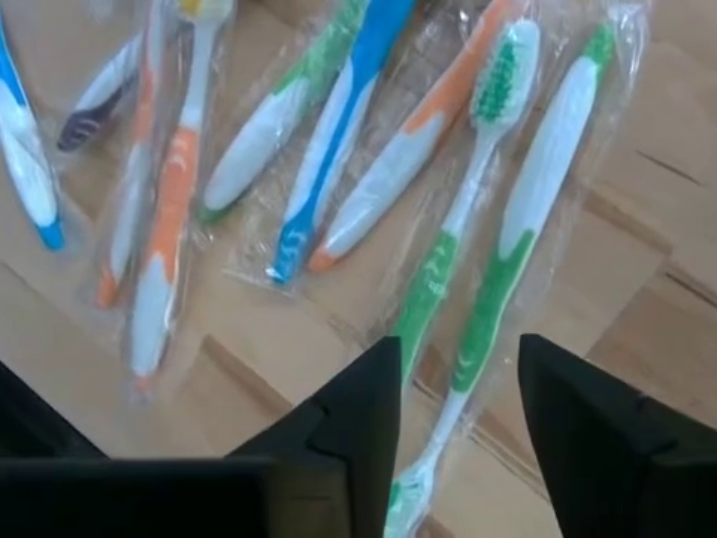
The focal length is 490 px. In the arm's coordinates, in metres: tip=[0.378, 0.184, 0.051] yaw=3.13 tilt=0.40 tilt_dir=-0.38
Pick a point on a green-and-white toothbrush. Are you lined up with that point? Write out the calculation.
Green-and-white toothbrush: at (510, 256)
Spot straight below the gripper: (511, 297)
Gap right in the picture ~ -0.001 m
Gap up in the picture ~ 0.014 m
Picture right, in the arm's axes = (cos(yaw), sin(yaw)) = (cos(3.13), sin(3.13)) = (-1.000, 0.012)
Picture up, in the arm's axes = (-sin(yaw), cos(yaw)) = (-0.012, -1.000)
Move = gap right * picture right + gap up * picture up = -0.001 * (-1.000, 0.012) + 0.014 * (-0.012, -1.000) = (0.001, -0.014) m
Goal = tip + move = (0.378, 0.184) + (0.001, -0.014) = (0.379, 0.170) m
Distance to move = sqrt(0.001**2 + (-0.014)**2) = 0.014 m
Lined up (within 0.02 m)? 0.014 < 0.02, so yes
